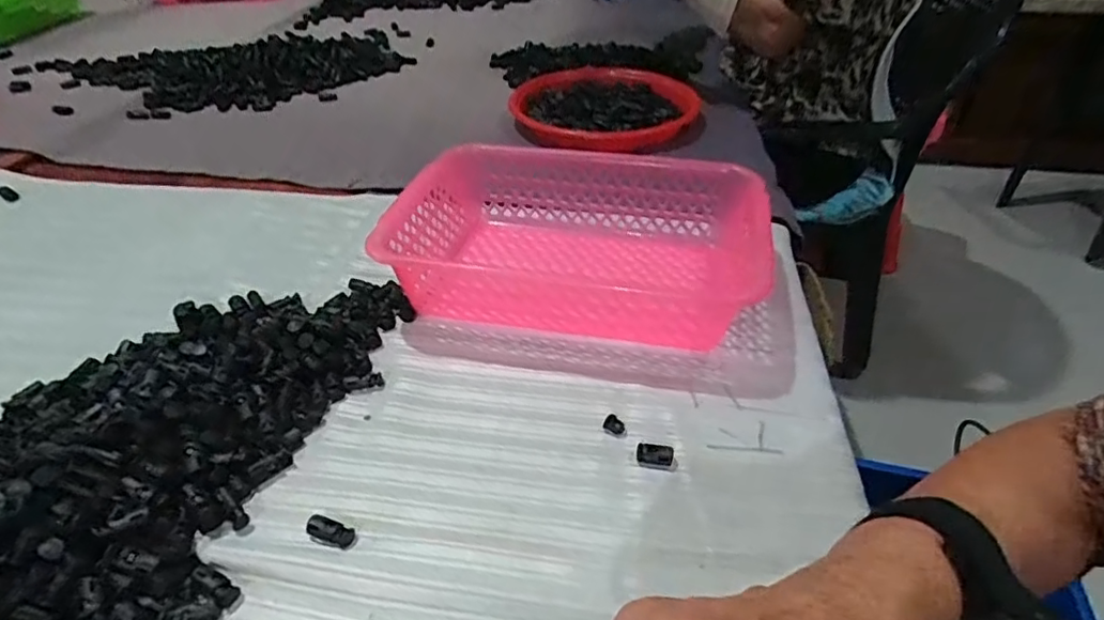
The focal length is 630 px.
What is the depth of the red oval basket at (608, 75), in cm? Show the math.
Endpoints: (507, 102), (701, 114)
Physical span ≈ 22.1 cm
Span in pixels = sqrt((701 - 507)^2 + (114 - 102)^2) = 194 px
Depth = focal length * physical span / span in pixels = 630 * 22.1 / 194 = 71.8 cm
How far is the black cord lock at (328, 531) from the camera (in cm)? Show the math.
Endpoints: (306, 522), (355, 542)
Physical span ≈ 3.1 cm
Span in pixels = sqrt((355 - 306)^2 + (542 - 522)^2) = 53 px
Depth = focal length * physical span / span in pixels = 630 * 3.1 / 53 = 36.8 cm
